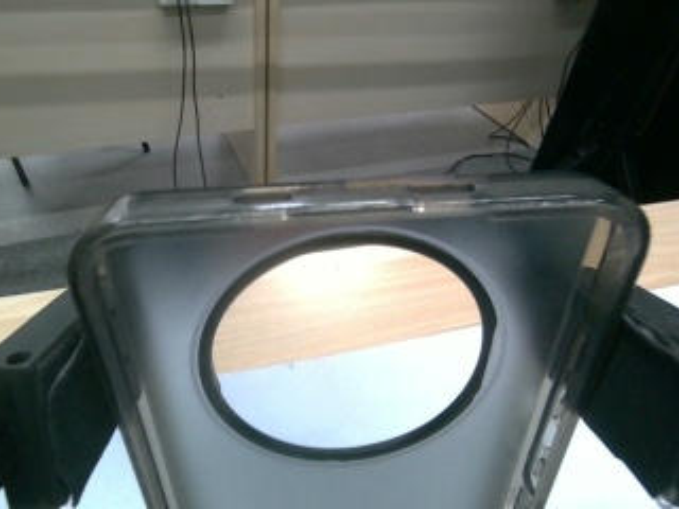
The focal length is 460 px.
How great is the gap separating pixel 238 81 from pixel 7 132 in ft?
1.939

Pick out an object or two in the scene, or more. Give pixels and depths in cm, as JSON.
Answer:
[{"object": "smoky translucent phone case", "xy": [155, 319], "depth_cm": 6.7}]

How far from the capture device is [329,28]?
4.175 feet

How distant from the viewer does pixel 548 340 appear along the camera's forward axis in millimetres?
76

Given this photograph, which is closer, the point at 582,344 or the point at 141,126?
the point at 582,344

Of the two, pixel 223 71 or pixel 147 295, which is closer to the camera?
pixel 147 295

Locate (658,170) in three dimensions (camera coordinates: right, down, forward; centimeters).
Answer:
(89.5, -23.6, 137.7)

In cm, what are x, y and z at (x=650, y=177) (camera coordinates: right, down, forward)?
(88.6, -22.2, 139.8)

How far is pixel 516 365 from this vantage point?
79mm

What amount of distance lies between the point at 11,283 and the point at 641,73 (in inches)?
68.47

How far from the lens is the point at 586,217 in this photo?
0.066m

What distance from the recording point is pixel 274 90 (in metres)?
1.300

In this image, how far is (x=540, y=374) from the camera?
0.080 metres

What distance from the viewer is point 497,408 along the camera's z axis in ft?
0.275

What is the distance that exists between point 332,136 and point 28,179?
1.133 metres

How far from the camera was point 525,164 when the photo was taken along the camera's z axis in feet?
6.188

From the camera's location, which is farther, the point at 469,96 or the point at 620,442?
the point at 469,96

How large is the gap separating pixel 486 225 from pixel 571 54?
6.415ft
